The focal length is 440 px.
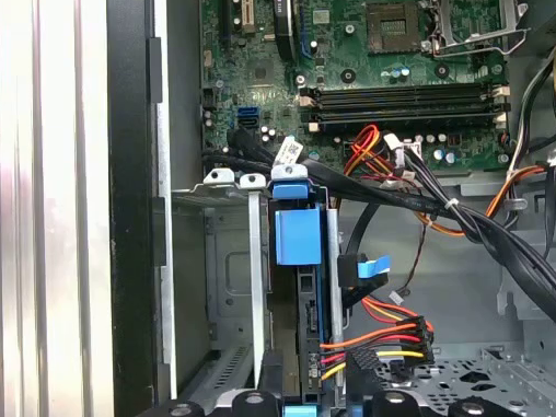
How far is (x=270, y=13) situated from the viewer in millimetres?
355

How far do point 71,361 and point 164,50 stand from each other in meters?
0.298

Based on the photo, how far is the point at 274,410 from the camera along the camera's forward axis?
105 millimetres

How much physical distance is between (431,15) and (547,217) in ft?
0.604

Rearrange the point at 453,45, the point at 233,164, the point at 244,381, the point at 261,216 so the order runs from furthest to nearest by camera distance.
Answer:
the point at 453,45 → the point at 233,164 → the point at 244,381 → the point at 261,216

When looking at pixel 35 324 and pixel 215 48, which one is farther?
pixel 35 324

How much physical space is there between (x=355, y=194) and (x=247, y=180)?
0.102 meters

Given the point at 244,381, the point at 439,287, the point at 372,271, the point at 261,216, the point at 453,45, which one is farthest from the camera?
the point at 439,287

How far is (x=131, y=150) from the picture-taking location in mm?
199

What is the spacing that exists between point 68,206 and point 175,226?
15.4 cm

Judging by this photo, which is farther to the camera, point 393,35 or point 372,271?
point 393,35

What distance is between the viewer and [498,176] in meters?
0.344

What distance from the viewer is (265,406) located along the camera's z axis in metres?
0.108

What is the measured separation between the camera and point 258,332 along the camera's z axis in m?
0.210

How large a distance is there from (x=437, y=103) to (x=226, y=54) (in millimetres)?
175

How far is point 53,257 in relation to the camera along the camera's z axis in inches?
15.13

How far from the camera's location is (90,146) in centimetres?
38.6

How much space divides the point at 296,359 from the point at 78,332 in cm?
25.2

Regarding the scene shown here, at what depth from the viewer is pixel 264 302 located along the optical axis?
0.212m

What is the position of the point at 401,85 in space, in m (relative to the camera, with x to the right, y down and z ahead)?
(0.099, -0.098, 0.344)

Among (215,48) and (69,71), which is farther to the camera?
(69,71)

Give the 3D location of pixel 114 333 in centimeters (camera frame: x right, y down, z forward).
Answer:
(-7.3, 5.6, 19.6)

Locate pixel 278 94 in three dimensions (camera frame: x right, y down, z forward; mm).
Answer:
(1, -93, 352)
